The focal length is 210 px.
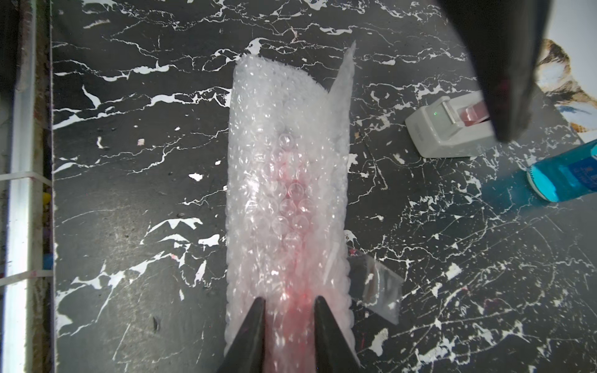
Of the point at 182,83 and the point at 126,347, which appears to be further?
the point at 182,83

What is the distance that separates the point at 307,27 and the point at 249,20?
0.237 ft

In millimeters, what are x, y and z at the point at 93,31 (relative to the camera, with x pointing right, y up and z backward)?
(-169, 126, -179)

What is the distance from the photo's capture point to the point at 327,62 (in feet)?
0.807

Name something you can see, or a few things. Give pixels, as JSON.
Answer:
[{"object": "bubble wrap roll", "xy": [277, 97]}, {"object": "blue bottle", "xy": [568, 174]}, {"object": "red bottle", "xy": [291, 199]}]

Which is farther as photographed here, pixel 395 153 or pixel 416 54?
pixel 416 54

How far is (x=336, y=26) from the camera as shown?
0.901 feet

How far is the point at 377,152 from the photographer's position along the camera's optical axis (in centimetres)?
21.8

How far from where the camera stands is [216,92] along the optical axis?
19.1cm

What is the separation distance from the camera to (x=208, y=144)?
0.562 feet

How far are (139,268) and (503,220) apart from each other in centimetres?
35.3

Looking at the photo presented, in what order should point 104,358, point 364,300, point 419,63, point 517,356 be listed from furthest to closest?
point 419,63 > point 517,356 > point 364,300 > point 104,358

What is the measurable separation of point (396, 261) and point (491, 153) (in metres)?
0.219

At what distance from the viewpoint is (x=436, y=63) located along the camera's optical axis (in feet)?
1.014

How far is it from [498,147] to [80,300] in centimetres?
44.6

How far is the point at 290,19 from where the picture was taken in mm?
255

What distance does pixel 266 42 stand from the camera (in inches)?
9.06

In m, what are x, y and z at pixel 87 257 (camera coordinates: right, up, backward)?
(-0.123, -0.039, -0.127)
